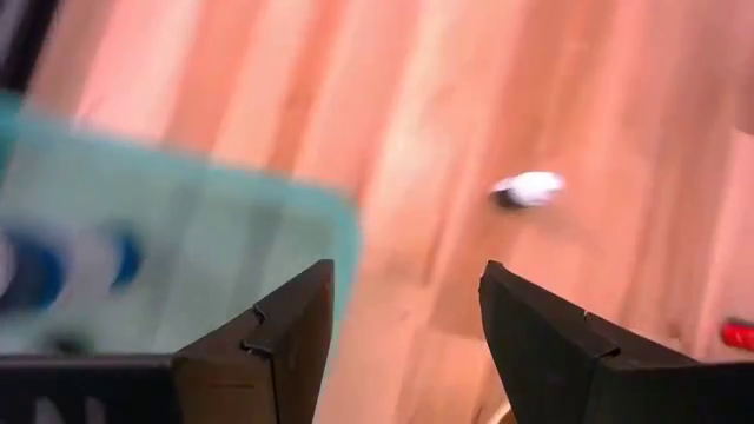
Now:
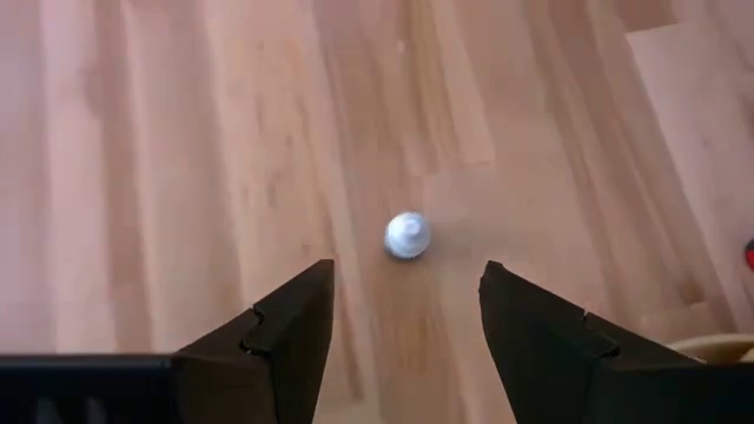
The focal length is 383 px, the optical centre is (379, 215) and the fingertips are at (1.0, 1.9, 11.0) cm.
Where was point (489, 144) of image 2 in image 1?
[602, 158]
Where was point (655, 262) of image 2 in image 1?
[664, 299]
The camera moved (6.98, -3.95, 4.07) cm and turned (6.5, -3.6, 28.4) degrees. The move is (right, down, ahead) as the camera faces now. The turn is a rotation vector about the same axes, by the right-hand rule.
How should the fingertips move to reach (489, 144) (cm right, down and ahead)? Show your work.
Match in image 1: (602, 158)
Lens distortion: small
Without the rotation = (602, 158) rotated by (-6.5, 3.6, -28.4) degrees = (583, 93)
Disparity in x = 583 - 489 = 94 px
Pixels from centre = 583 - 379 = 204 px
Depth = (focal length * move right - pixels from centre * move ahead) / disparity = (383 * 6.98 - 204 * 4.07) / 94 = (2673.34 - 830.28) / 94 = 1843.06 / 94 = 19.6 cm
Right of the camera = (x - centre x) * depth / focal length = (489 - 379) * 19.6 / 383 = 5.6 cm
Down from the camera = (y - centre y) * depth / focal length = (144 - 215) * 19.6 / 383 = -3.6 cm
From the fingertips = (right, down, depth) - fingertips = (5.6, -3.6, 19.6) - (1.0, 1.9, 11.0) = (4.6, -5.5, 8.6) cm
Between the fingers? no
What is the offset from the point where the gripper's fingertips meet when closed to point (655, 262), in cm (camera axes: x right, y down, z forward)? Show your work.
Match in image 1: (664, 299)
Lens distortion: small
Without the rotation = (664, 299) rotated by (-6.5, 3.6, -28.4) degrees = (723, 186)
Disparity in y = 186 - 262 = -76 px
Pixels from centre = 186 - 215 = -29 px
Depth = (focal length * move down - pixels from centre * move ahead) / disparity = (383 * (-3.95) - (-29) * 4.07) / (-76) = (-1512.85 - (-118.03)) / (-76) = -1394.82 / (-76) = 18.4 cm
Right of the camera: about 13.5 cm
Down from the camera: about 2.3 cm
From the fingertips = (right, down, depth) - fingertips = (13.5, 2.3, 18.4) - (1.0, 1.9, 11.0) = (12.5, 0.4, 7.4) cm
Between the fingers? no
